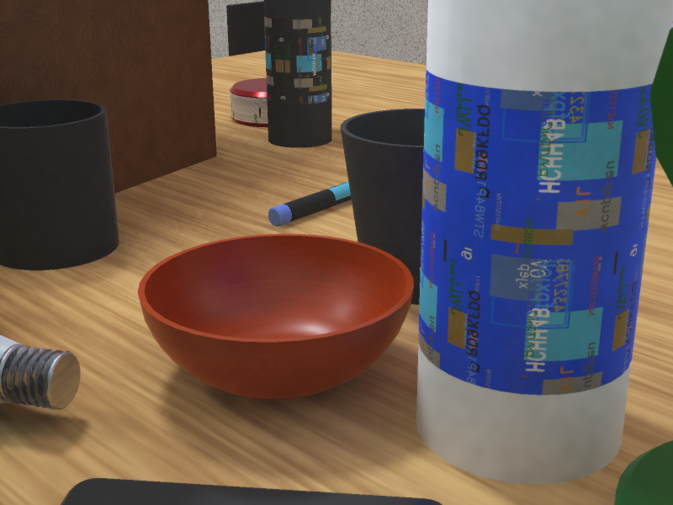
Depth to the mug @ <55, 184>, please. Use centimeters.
56 cm.
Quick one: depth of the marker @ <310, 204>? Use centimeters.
66 cm.
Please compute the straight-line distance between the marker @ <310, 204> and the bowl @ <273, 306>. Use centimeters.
18 cm.
